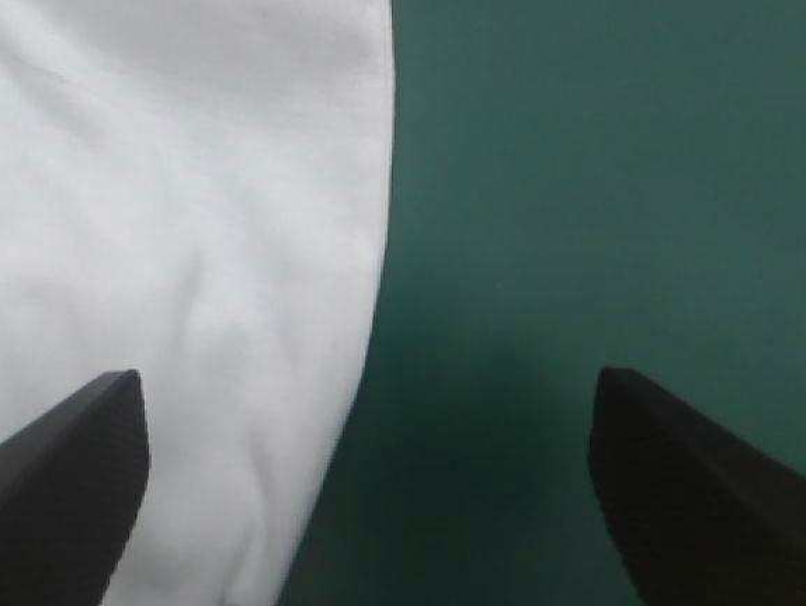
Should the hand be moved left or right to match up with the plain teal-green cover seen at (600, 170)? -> Right.
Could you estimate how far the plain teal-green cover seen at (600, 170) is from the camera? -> 17.5 centimetres.
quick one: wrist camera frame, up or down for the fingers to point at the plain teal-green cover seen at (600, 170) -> Up.
